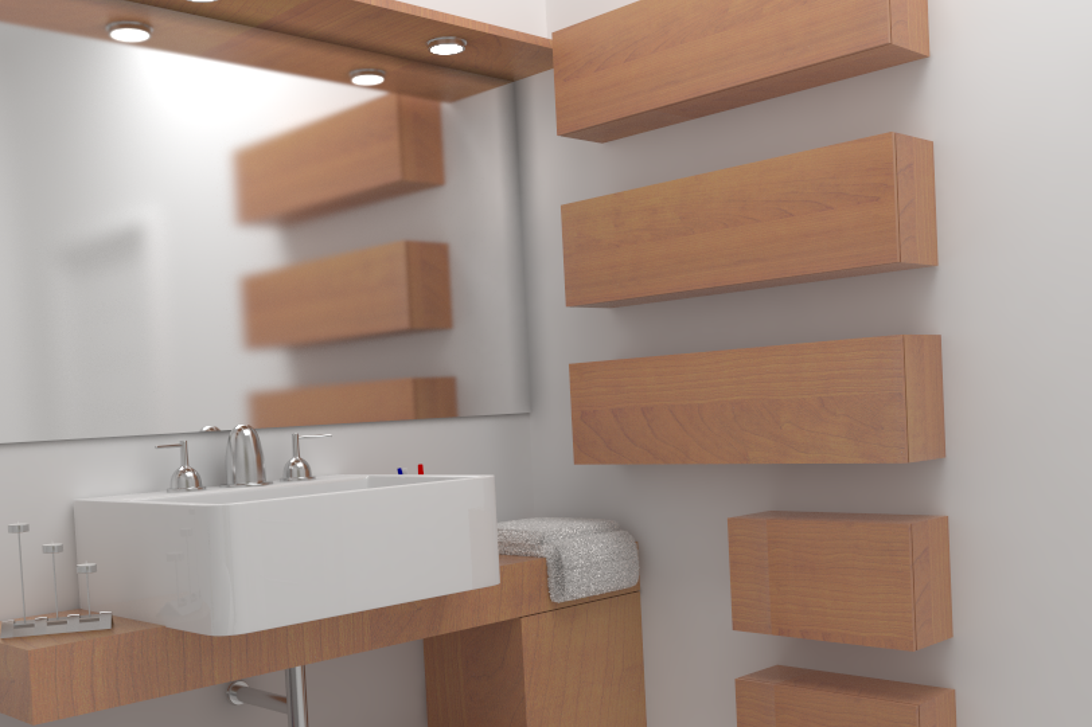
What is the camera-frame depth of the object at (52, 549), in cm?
209.5
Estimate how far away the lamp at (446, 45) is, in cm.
281.5
